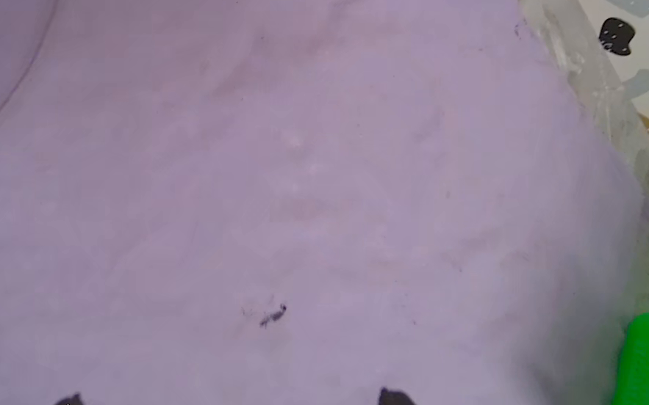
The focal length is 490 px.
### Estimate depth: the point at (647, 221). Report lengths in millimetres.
roughly 570 millimetres

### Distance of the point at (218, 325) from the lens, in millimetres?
roughly 227 millimetres

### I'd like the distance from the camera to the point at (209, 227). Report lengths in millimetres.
roughly 218 millimetres

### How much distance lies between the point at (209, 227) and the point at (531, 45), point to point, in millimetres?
roughly 289 millimetres

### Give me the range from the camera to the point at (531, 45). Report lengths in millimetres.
roughly 387 millimetres

